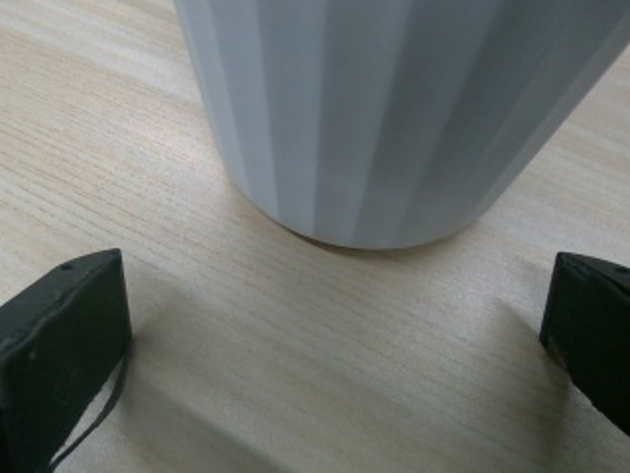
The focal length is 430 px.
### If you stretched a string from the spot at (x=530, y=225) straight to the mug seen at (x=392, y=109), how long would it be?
2.9 inches

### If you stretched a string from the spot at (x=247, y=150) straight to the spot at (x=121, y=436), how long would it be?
2.6 inches

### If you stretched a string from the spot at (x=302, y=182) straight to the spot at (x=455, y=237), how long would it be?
2.0 inches

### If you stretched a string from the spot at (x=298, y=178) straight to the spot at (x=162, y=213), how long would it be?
1.9 inches

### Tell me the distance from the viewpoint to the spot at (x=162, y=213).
4.4 inches

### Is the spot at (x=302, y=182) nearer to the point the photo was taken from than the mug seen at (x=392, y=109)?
no

